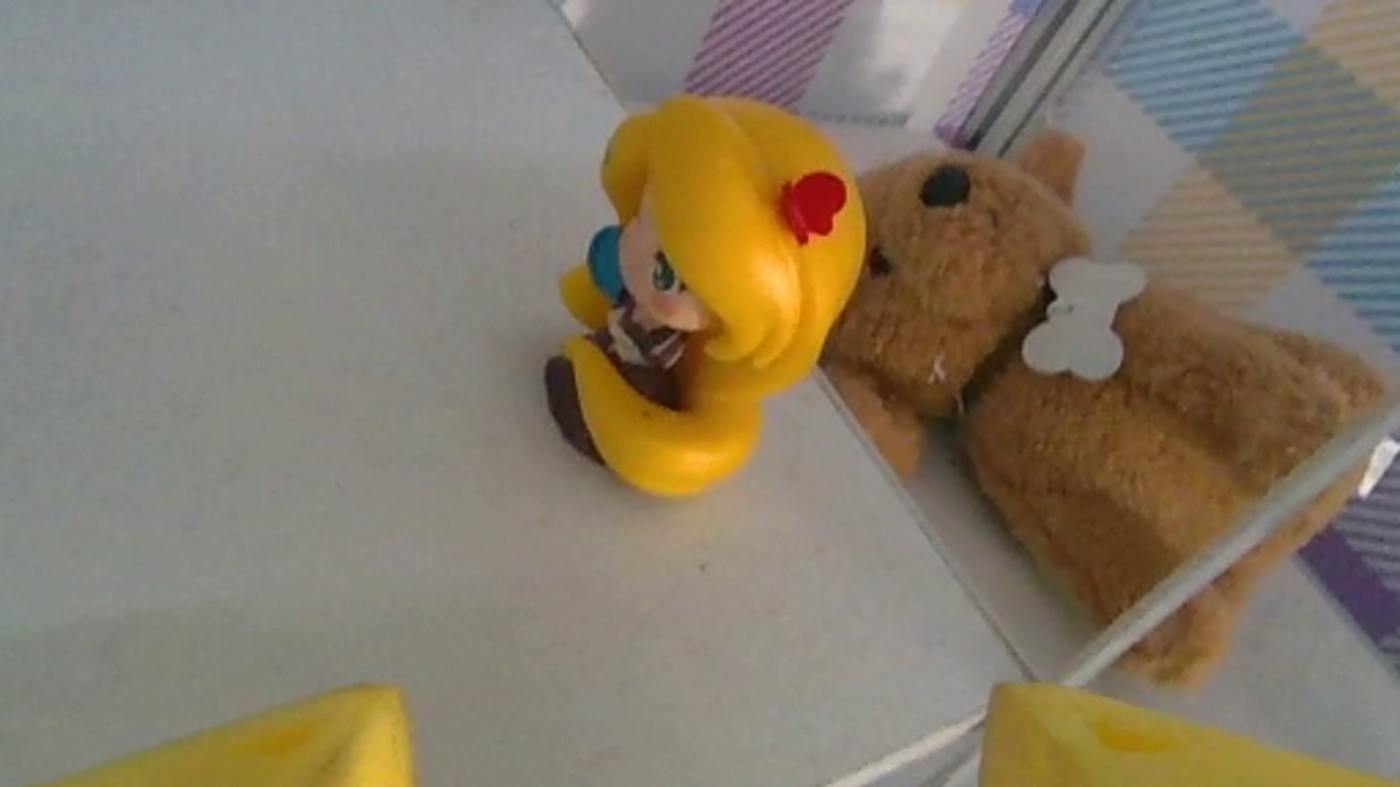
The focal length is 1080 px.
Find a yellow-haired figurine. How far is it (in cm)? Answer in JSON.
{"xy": [719, 281], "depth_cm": 12.8}
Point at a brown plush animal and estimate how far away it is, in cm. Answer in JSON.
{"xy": [1121, 473], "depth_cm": 39.5}
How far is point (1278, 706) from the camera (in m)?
0.434
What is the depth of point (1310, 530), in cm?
41.1
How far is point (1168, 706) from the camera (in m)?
0.409
